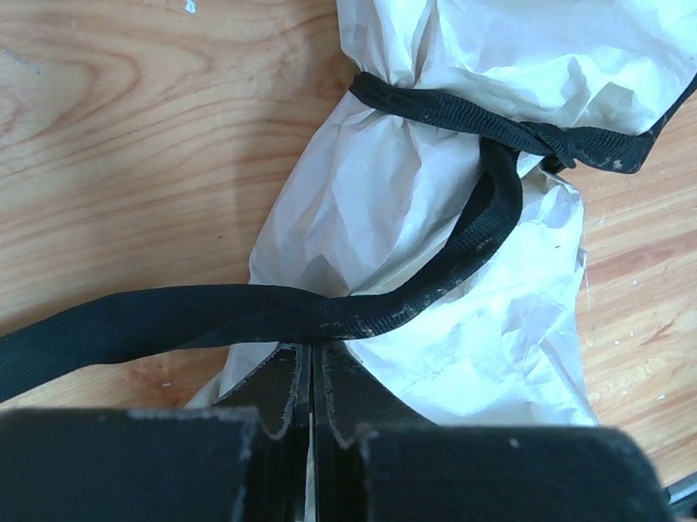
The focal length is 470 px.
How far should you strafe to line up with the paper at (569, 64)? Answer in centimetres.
5.9 right
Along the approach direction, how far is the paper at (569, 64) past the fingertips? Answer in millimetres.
22
